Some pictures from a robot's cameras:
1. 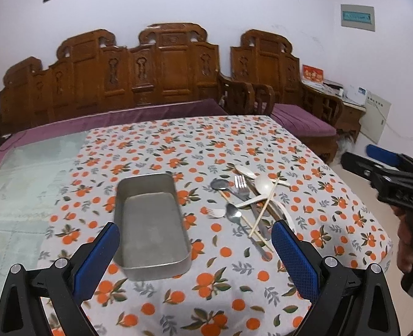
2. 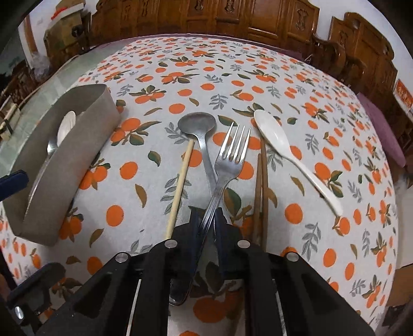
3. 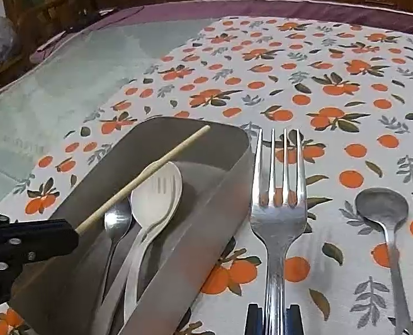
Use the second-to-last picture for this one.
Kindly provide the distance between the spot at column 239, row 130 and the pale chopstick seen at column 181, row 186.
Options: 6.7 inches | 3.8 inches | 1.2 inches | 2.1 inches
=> 3.8 inches
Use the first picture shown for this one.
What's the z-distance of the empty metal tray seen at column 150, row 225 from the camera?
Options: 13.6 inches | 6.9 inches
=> 13.6 inches
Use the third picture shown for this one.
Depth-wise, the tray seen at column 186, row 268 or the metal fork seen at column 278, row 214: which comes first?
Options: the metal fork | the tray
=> the metal fork
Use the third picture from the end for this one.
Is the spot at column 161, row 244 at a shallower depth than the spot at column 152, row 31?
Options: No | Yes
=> Yes
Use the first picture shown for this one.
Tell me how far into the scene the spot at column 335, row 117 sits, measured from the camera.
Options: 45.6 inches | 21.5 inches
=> 45.6 inches
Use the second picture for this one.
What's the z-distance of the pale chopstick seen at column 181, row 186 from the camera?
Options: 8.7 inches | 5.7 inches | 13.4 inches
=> 5.7 inches
